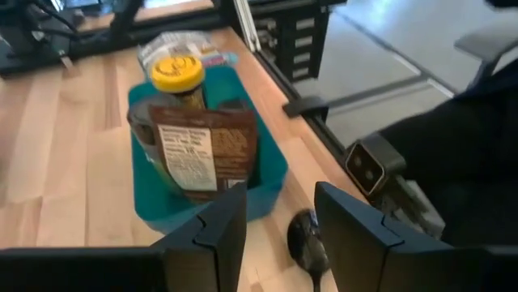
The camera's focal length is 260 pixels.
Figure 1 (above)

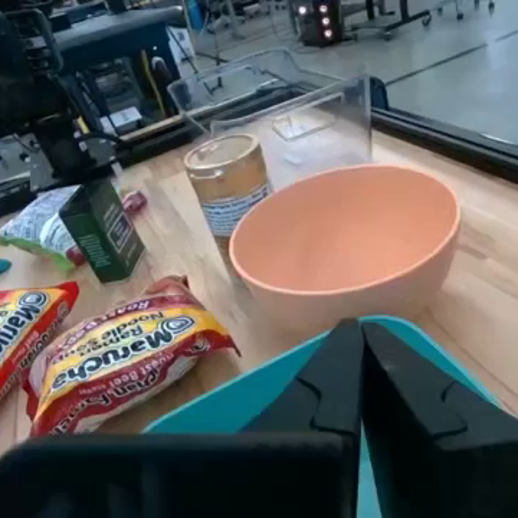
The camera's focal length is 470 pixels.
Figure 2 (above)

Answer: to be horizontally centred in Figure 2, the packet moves right.
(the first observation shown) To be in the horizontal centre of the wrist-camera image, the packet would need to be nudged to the right.
